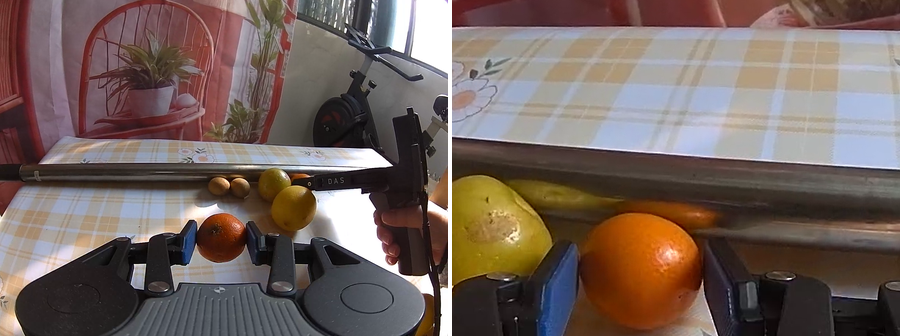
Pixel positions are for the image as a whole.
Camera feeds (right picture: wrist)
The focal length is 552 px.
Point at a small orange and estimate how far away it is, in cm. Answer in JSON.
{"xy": [642, 271], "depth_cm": 15.5}
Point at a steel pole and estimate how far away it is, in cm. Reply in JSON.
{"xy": [739, 190], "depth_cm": 17.2}
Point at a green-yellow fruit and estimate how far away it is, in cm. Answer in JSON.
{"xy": [480, 230], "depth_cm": 16.3}
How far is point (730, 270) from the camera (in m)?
0.112
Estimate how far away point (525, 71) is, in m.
0.309
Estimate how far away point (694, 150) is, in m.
0.230
